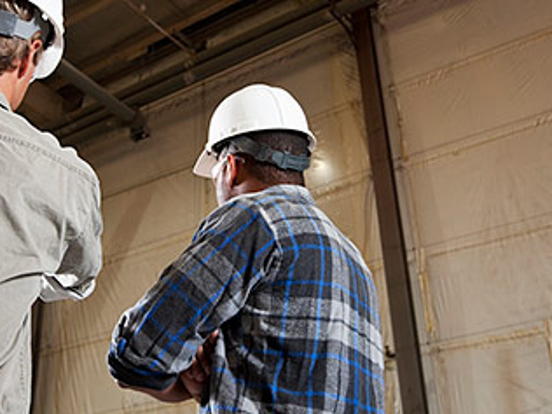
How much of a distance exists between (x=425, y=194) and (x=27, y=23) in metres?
8.84

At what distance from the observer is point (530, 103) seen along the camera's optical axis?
33.4ft

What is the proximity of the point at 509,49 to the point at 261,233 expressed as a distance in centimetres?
871

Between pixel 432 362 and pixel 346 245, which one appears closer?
pixel 346 245

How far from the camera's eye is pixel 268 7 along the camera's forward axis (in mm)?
13242

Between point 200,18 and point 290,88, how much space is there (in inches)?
88.6

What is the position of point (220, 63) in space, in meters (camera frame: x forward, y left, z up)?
(12.55, 0.83, 2.16)

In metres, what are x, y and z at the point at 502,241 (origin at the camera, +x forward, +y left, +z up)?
(9.80, -2.52, -0.38)

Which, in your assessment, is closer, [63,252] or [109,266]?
[63,252]

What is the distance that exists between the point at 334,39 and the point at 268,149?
9.35 m

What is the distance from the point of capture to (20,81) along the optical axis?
2.06 m

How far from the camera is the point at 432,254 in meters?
10.2

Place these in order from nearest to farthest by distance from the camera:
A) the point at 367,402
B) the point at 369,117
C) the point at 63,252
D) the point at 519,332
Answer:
1. the point at 63,252
2. the point at 367,402
3. the point at 519,332
4. the point at 369,117

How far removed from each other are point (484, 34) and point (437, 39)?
63cm

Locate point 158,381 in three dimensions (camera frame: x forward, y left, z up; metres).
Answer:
(2.50, 0.35, -0.52)

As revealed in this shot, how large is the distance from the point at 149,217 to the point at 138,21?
336cm

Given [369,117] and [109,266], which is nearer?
[369,117]

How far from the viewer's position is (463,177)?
33.9 feet

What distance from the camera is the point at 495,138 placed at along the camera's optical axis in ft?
33.6

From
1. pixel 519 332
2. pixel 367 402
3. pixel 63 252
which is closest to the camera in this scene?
pixel 63 252

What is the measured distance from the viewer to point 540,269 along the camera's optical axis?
946 cm

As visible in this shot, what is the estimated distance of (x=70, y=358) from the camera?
507 inches

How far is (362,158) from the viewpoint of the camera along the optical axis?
437 inches
